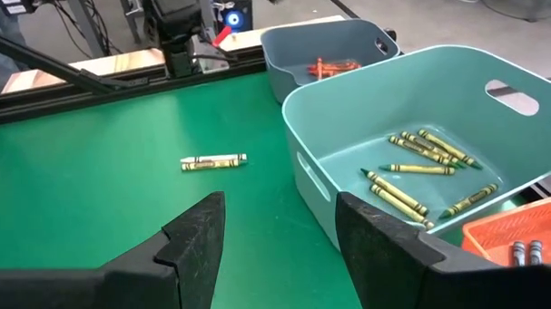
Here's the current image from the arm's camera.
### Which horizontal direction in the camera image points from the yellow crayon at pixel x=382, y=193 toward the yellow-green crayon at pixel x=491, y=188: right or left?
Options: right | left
right

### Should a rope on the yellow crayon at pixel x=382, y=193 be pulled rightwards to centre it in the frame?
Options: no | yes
no

